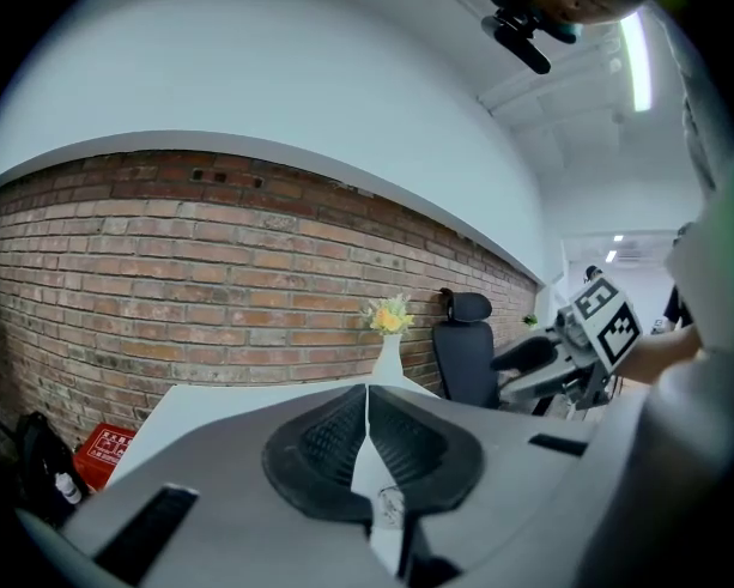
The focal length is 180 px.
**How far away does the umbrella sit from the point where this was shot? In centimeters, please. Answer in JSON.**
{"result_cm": null}

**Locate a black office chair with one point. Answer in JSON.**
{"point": [465, 350]}

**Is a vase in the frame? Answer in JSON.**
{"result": true}

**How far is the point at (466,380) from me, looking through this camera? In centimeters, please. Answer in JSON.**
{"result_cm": 67.6}

